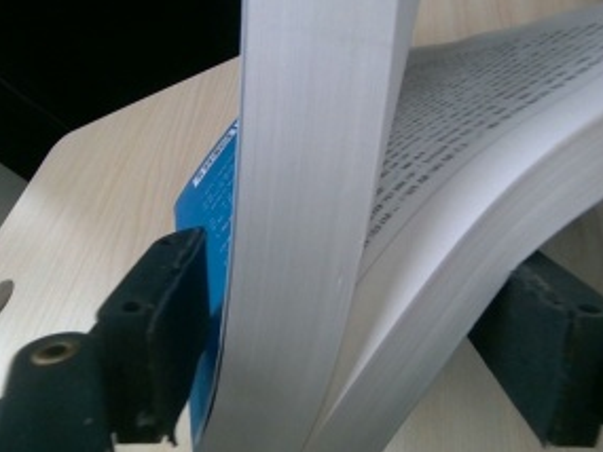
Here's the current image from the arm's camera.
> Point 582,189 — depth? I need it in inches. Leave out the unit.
3.8
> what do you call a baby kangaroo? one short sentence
a baby kangaroo is called a joey.
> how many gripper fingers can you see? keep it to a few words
two of them
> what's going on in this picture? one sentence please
a thick open book with a blue cover is standing on a light wood surface, with dark gripper fingers on either side.
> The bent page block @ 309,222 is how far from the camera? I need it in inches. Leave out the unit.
3.4
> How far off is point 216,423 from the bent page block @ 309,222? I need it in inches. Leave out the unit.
1.7
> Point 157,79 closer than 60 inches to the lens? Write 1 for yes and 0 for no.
1
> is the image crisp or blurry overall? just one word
blurry
